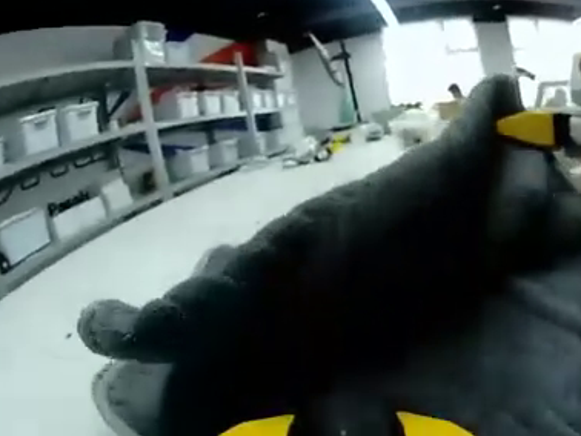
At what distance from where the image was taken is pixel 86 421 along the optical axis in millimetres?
157

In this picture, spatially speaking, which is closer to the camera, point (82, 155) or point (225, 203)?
point (225, 203)

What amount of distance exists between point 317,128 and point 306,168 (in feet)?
16.18

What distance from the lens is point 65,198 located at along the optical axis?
2229 millimetres

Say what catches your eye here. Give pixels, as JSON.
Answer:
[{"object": "dark grey quilted towel", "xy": [518, 350]}, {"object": "white table", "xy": [11, 412]}]

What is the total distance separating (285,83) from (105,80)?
3163mm

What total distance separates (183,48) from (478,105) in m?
3.31

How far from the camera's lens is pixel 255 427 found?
0.09m

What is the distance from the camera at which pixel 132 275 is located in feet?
1.39

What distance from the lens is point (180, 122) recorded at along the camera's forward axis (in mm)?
2690

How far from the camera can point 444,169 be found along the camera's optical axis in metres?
0.18

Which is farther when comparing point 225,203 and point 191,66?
point 191,66

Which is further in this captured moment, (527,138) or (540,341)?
(527,138)

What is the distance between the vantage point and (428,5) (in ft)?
13.89

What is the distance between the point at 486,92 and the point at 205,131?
4034 millimetres

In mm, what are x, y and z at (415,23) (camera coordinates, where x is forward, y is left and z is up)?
(4770, -2018, 3577)

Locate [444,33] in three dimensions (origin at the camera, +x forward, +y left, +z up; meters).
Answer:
(4.575, -2.476, 3.371)

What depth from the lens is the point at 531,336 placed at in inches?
4.89
